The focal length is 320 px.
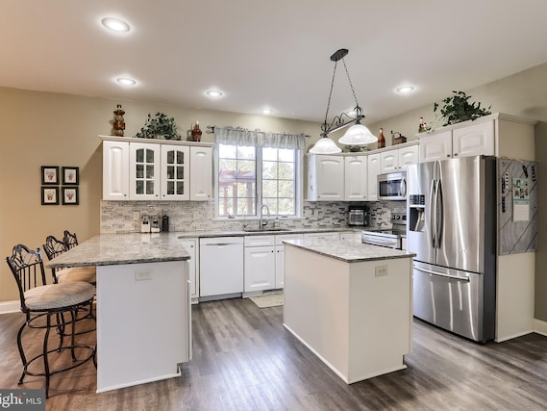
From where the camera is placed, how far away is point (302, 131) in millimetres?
5430

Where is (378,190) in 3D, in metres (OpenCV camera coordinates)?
(1.61, -0.23, 4.90)

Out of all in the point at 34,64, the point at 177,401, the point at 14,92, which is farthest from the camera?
the point at 14,92

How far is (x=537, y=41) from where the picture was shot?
9.02 ft

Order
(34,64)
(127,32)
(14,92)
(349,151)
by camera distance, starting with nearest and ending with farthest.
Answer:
(127,32)
(34,64)
(14,92)
(349,151)

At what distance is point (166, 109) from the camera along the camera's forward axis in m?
4.70

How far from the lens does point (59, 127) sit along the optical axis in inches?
168

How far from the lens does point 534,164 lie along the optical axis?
10.5 ft

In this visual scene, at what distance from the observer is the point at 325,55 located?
10.1ft

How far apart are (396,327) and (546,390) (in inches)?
41.7

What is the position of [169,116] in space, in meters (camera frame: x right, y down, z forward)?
(-1.48, -1.26, 4.71)

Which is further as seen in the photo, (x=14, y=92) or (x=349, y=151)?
(x=349, y=151)

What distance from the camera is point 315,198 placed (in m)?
5.23

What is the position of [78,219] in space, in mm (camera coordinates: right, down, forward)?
(-2536, 188, 4343)

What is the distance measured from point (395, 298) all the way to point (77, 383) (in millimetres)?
2433

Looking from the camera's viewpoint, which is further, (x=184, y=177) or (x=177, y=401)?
(x=184, y=177)

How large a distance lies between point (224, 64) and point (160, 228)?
7.90 ft

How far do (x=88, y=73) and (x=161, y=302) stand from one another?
268cm

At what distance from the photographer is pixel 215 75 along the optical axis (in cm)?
360

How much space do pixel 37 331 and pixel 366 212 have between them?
4.75m

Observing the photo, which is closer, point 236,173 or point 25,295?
point 25,295

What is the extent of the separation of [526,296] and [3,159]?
6.10 metres

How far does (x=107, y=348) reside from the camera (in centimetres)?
234
